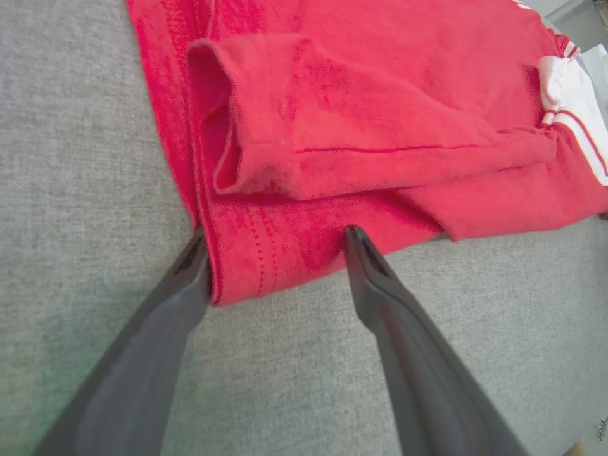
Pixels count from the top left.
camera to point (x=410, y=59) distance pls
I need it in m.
I'd say 0.165 m.

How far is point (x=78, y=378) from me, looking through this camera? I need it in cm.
It's roughly 7.3 cm from the lens.

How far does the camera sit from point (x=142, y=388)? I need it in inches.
Approximately 2.3 in.

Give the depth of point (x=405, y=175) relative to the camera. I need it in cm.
Roughly 11.6 cm.

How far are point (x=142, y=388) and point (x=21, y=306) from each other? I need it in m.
Best guess: 0.040 m.

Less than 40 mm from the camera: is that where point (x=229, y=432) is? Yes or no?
no

